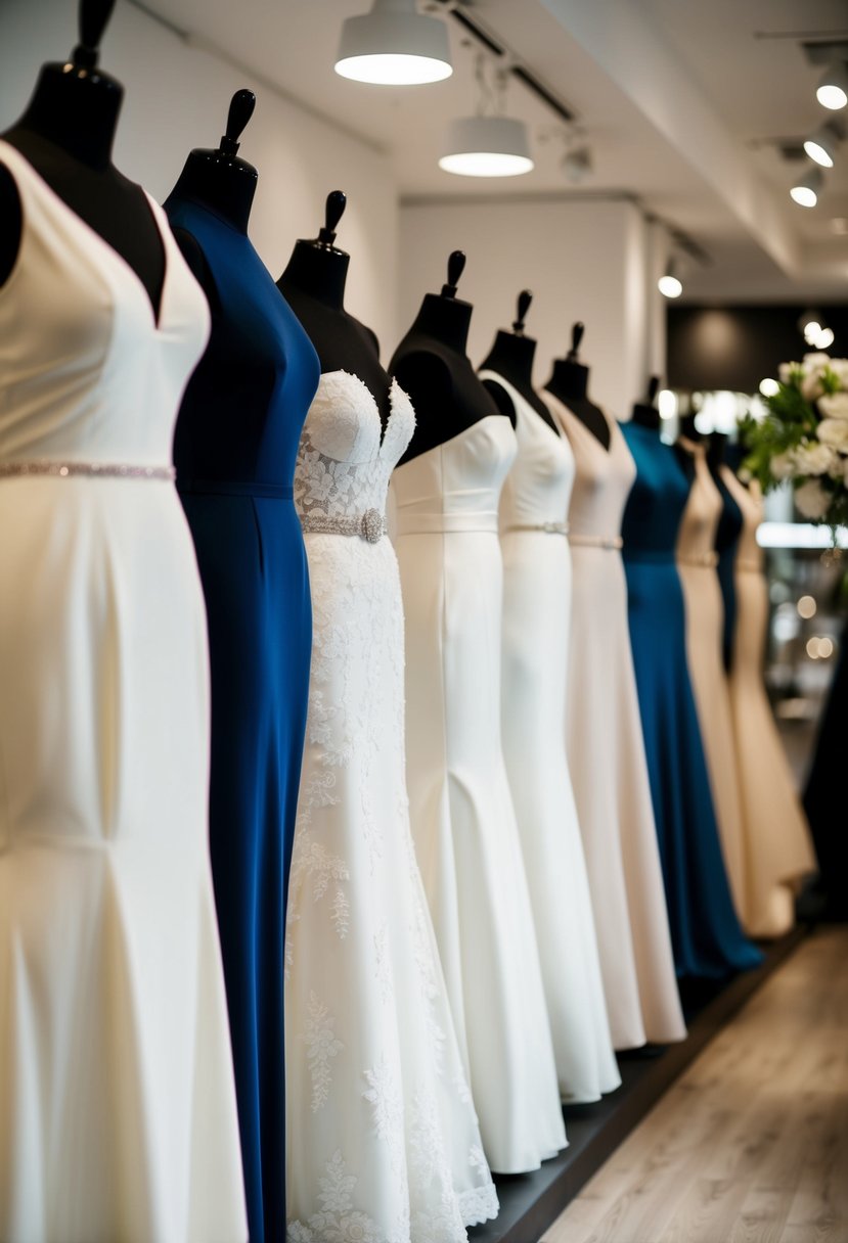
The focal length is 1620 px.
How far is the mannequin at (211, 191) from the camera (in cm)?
252.1
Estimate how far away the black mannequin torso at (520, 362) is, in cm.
397.7
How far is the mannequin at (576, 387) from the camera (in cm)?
453.9
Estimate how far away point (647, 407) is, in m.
5.422
